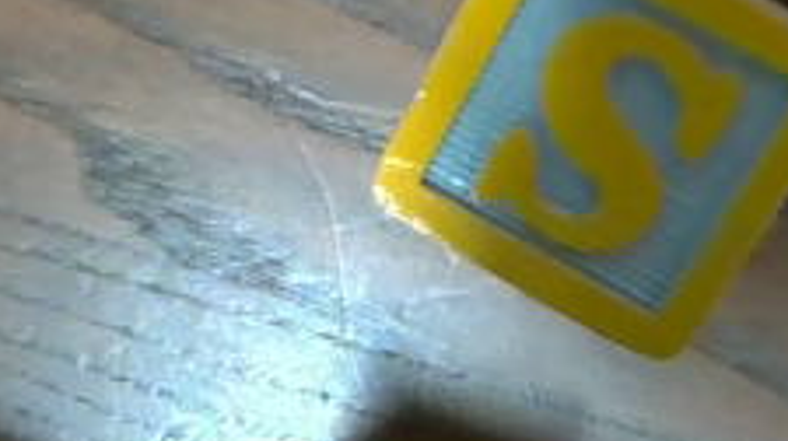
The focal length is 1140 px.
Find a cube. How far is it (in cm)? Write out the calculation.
Position in the image: (635, 96)
Edges: (451, 33), (773, 217)
Size in pixels = sqrt((773 - 451)**2 + (217 - 33)**2) = 371 px
Actual size ~ 3.0 cm
Distance from the camera = focal length * actual size / size in pixels = 1140 * 3.0 / 371 = 9.2 cm
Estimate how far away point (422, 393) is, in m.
0.133
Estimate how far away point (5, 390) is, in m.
0.144
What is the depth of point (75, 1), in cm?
13.0
